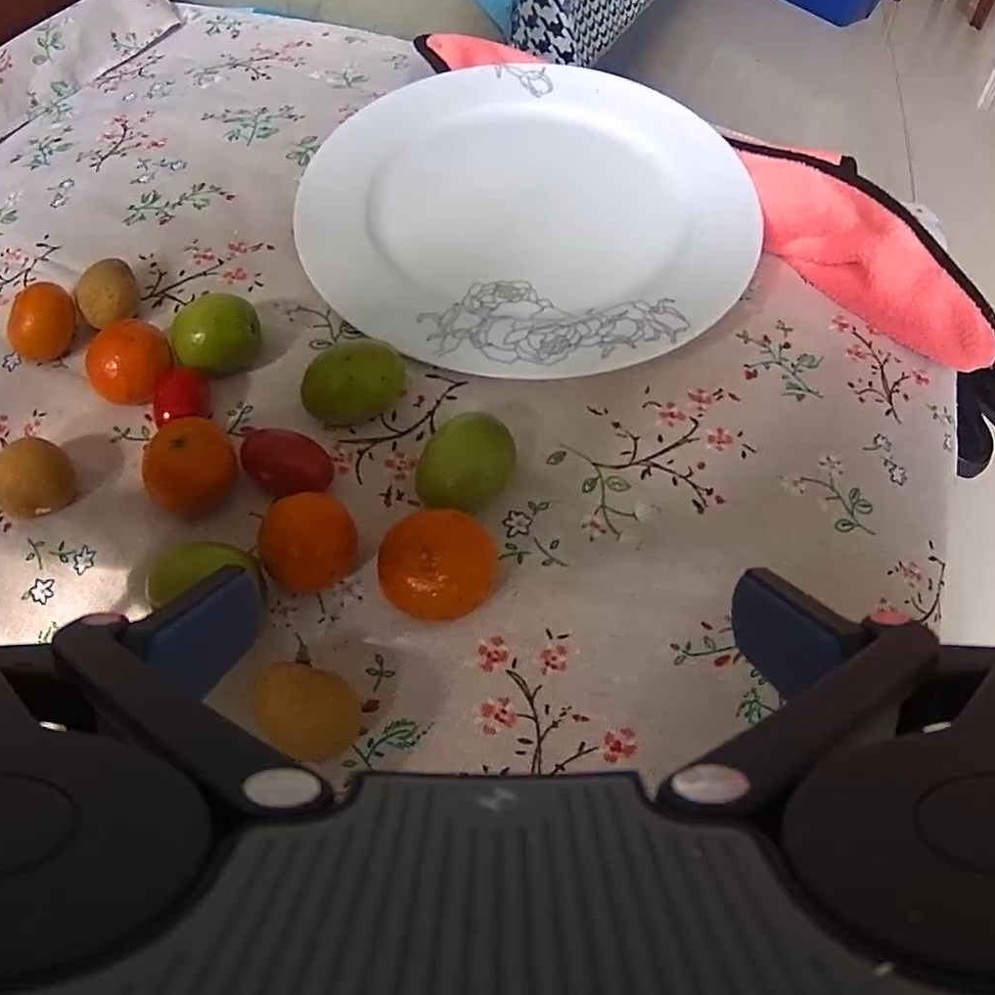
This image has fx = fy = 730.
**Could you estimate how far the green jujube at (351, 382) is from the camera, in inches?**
Roughly 9.3 in

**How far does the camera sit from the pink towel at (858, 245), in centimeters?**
Roughly 29.7 cm

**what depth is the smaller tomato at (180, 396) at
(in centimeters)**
Roughly 23.3 cm

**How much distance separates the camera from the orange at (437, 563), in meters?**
Roughly 0.195 m

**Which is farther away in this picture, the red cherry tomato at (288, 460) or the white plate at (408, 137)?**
The white plate

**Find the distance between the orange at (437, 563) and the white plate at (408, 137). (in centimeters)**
Roughly 22.7 cm

